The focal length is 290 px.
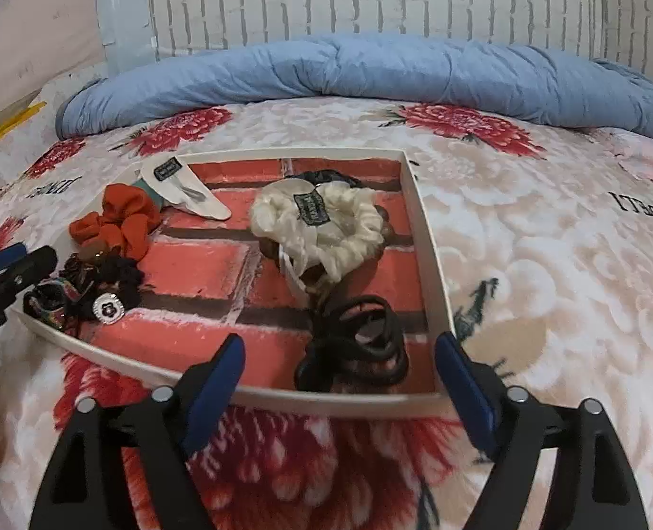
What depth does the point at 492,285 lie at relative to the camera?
18.6cm

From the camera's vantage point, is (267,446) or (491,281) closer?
(267,446)

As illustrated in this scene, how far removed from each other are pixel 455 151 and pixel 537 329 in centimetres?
25.9

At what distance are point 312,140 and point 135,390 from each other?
1.148 feet

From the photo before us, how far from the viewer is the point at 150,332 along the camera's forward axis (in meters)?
0.166

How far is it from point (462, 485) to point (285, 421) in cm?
9.5

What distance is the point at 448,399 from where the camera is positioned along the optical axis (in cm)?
10.4

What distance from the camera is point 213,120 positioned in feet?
1.738

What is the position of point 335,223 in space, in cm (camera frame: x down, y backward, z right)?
(-2.3, -15.9, 0.5)

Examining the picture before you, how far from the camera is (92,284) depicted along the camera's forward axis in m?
0.175

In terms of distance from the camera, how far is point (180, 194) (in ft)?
0.843

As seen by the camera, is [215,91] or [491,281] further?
[215,91]

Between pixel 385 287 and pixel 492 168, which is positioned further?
pixel 492 168

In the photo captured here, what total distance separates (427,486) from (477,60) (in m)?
0.738

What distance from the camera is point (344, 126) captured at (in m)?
0.417

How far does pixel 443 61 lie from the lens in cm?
48.9

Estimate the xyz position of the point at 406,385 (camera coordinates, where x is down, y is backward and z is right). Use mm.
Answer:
(63, -141, 42)

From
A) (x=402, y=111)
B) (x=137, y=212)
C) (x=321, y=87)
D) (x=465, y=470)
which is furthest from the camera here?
(x=321, y=87)

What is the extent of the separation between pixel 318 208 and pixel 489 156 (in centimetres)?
28.1

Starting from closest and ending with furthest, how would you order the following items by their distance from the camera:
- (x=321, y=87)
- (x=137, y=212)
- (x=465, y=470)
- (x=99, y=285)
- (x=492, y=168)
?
1. (x=465, y=470)
2. (x=99, y=285)
3. (x=137, y=212)
4. (x=492, y=168)
5. (x=321, y=87)

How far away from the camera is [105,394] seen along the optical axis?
0.436 ft

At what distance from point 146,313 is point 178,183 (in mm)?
149

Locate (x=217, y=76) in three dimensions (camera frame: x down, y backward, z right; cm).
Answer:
(-44.2, -55.4, -26.5)
